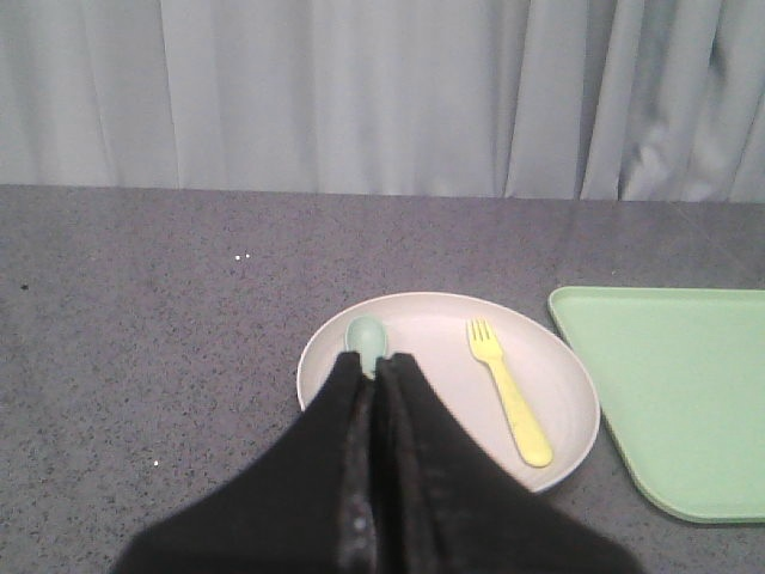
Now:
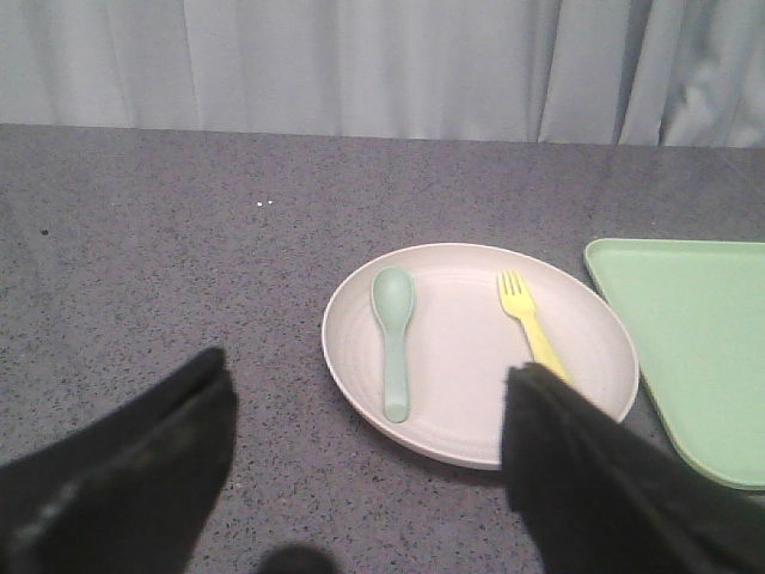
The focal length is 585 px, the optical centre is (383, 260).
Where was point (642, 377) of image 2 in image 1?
[603, 417]
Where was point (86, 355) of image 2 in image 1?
[63, 406]
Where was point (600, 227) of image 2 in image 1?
[563, 277]
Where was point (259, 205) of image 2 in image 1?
[238, 258]
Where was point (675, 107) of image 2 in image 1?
[631, 164]
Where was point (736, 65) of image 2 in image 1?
[685, 126]
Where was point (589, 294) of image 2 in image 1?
[554, 340]
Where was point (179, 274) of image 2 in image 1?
[157, 325]
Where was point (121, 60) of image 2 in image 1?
[105, 122]
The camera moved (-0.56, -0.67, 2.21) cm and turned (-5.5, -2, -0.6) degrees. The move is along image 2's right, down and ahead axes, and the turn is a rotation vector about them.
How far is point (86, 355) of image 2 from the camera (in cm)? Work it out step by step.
Match in image 1: (63, 406)
Lens distortion: small
Without the rotation = (63, 406) rotated by (5.5, 2, 0.6) degrees = (93, 342)
Disparity in y = 342 - 355 = -13 px
Pixels from centre = 342 - 260 = 82 px
Depth = (focal length × move down - pixels from centre × move ahead) / disparity = (585 × (-0.67) - 82 × 2.21) / (-13) = (-391.95 - 181.22) / (-13) = -573.17 / (-13) = 44.1 cm
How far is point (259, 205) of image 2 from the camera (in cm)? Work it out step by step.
Match in image 1: (238, 258)
Lens distortion: small
Without the rotation = (238, 258) rotated by (5.5, 2, 0.6) degrees = (259, 200)
Disparity in y = 200 - 205 = -5 px, too small to triangulate
Estimated depth ≈ 62.1 cm
